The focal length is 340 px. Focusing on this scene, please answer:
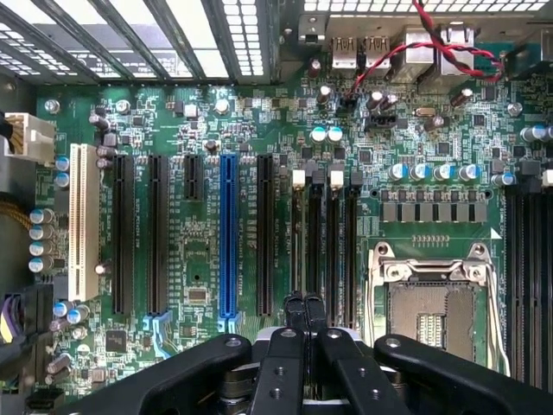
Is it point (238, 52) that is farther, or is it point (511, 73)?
point (511, 73)

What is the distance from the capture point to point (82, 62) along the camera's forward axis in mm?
173

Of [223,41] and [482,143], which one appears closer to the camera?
[223,41]

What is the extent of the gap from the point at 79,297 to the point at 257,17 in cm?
16.5

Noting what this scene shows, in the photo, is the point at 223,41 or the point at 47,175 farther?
the point at 47,175

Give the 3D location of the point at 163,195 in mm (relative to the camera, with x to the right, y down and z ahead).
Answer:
(-64, -9, 193)

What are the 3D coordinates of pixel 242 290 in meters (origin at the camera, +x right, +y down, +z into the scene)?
(-0.019, 0.045, 0.196)

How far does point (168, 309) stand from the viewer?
19.6 centimetres

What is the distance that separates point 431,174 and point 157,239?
16.1 centimetres

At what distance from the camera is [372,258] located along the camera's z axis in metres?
0.19

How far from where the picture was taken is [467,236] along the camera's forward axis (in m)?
0.20

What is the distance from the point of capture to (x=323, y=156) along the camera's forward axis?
0.20 meters

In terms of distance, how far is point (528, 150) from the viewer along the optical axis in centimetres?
19.6

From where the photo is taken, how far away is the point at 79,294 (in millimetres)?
182

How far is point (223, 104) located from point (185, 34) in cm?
5.2

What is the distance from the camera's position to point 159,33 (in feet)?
0.48

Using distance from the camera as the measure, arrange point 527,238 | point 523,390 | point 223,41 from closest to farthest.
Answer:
1. point 523,390
2. point 223,41
3. point 527,238

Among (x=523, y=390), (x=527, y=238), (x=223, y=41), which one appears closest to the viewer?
(x=523, y=390)

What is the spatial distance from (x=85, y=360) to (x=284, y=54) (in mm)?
211

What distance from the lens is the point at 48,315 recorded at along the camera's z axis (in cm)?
19.1

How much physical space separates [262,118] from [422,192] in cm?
10.1

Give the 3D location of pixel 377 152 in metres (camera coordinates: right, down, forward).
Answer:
(0.059, -0.034, 0.196)

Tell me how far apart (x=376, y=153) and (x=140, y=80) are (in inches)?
5.59
